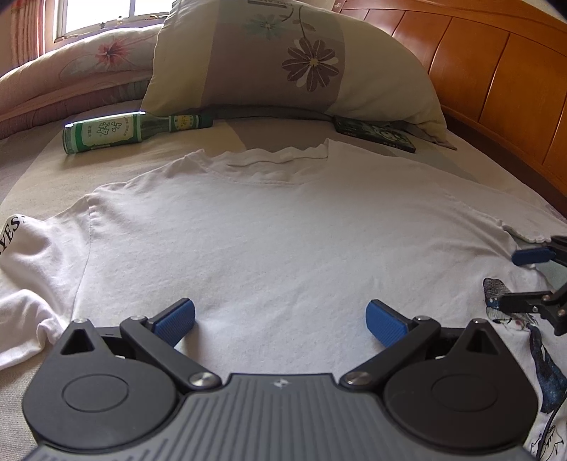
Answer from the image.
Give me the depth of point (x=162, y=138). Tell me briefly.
Roughly 13 inches.
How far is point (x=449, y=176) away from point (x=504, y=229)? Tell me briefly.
It comes to 5 inches.
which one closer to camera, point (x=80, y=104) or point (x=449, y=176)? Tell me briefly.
Point (x=449, y=176) sits closer.
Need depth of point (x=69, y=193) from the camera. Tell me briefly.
Its depth is about 9 inches.
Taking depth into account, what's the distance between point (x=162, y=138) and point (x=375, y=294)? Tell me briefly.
The distance is about 13 inches.
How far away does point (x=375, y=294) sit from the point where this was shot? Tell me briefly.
Somewhere near 7 inches.
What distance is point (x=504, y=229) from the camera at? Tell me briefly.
I'd estimate 10 inches.
